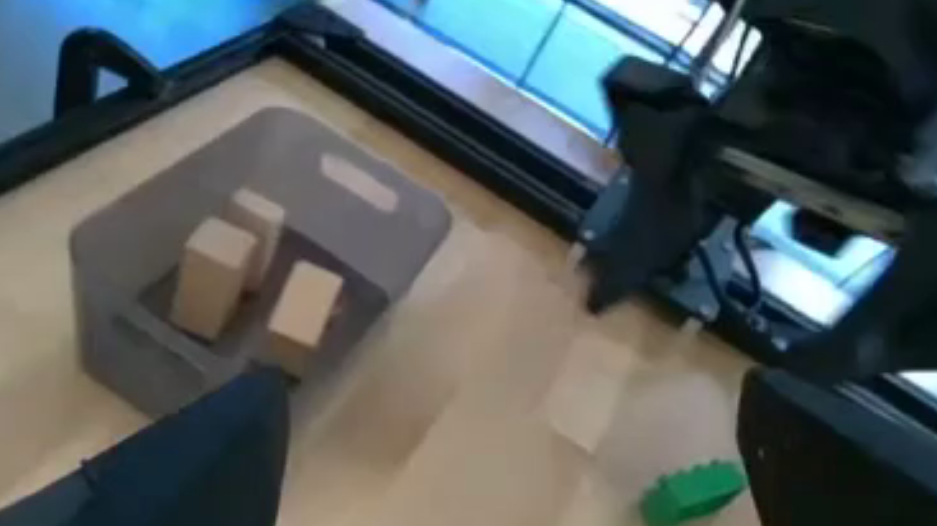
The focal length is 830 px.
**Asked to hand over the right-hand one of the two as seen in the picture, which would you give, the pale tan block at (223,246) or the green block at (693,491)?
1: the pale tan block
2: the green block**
2

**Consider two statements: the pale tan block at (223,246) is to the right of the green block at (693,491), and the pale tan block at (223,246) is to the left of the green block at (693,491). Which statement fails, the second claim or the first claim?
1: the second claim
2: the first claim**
2

